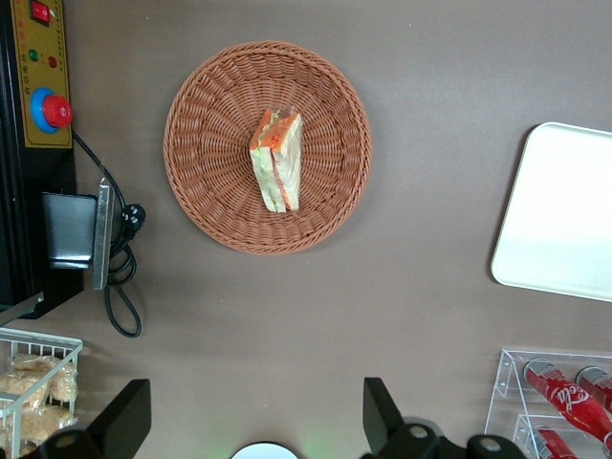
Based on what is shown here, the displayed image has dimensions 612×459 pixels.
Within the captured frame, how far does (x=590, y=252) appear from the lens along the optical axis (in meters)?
0.61

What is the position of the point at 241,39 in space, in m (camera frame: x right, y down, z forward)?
(-0.098, -0.284, 0.539)

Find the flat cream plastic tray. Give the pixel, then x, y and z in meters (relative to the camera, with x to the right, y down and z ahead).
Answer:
(563, 229), at (0.416, -0.007, 0.601)

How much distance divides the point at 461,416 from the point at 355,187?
47.5 centimetres

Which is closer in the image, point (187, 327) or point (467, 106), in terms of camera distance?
point (467, 106)

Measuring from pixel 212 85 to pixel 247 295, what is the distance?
1.083 ft

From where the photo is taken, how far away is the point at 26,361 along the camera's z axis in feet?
1.94

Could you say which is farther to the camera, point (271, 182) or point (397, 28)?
point (397, 28)

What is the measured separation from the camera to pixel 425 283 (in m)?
0.62

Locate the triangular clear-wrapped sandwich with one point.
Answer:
[277, 160]

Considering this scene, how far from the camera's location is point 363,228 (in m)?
0.60

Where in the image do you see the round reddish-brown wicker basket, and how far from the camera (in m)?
(212, 115), 0.548 m

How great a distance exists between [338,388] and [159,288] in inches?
14.08

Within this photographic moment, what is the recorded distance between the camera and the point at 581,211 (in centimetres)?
59.5

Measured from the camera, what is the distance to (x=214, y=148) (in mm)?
559

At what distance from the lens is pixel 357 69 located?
54.8cm

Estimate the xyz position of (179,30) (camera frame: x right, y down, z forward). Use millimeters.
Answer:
(-188, -296, 535)

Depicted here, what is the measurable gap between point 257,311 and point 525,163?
491 millimetres

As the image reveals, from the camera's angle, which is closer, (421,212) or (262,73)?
(262,73)

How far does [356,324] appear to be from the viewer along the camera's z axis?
633 mm
